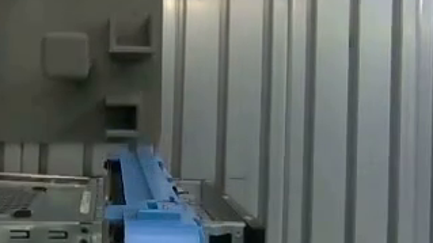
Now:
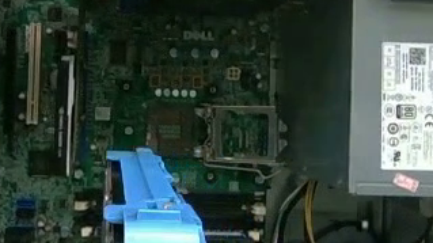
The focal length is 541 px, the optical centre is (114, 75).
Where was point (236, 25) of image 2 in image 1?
hidden
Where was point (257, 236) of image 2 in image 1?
out of view
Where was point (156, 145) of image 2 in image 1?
out of view
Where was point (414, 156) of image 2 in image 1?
out of view
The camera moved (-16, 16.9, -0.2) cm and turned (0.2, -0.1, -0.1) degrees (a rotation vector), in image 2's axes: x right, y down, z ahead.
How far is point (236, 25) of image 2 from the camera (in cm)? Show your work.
Match in image 1: hidden, so can't triangulate
Estimated depth ~ 46.8 cm
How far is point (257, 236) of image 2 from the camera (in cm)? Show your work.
Match in image 1: out of view, so can't triangulate
Estimated depth ~ 44.7 cm
